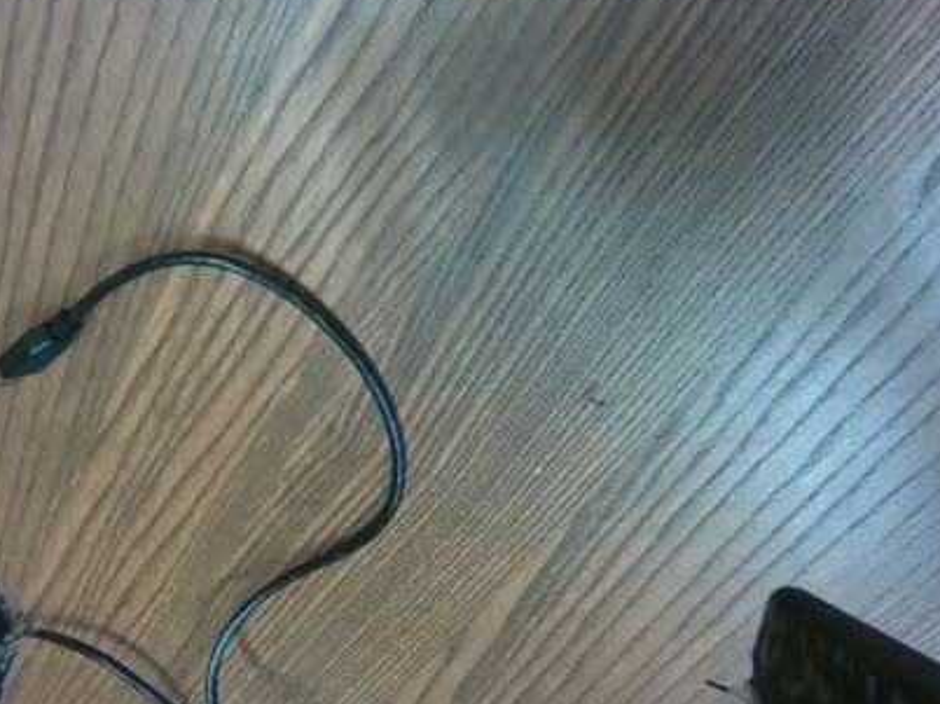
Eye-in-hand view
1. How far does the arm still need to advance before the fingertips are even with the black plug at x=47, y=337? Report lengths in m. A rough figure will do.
0.18 m more.
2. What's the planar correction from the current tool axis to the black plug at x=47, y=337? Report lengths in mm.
It's 127 mm to the left and 41 mm down.
